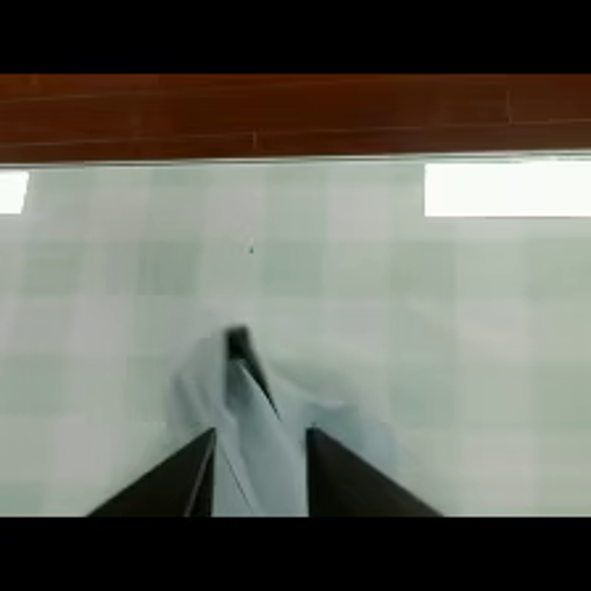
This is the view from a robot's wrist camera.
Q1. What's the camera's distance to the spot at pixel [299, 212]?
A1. 37.3cm

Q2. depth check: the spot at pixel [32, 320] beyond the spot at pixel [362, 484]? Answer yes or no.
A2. Yes

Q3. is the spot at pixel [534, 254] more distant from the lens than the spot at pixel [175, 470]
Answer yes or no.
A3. Yes

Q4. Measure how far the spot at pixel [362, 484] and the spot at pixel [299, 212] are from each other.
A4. 25.0cm

